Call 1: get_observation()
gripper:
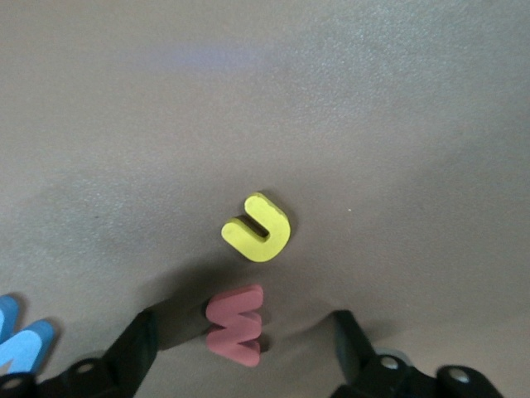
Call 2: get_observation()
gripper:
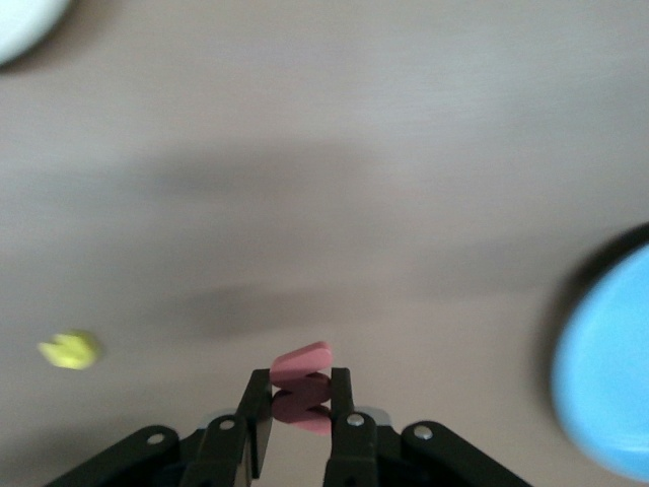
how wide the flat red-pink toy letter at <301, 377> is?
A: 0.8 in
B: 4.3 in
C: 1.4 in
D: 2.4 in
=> A
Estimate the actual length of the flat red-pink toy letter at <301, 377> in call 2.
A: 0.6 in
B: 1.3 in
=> B
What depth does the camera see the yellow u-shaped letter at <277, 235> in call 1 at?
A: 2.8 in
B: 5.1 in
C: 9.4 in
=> B
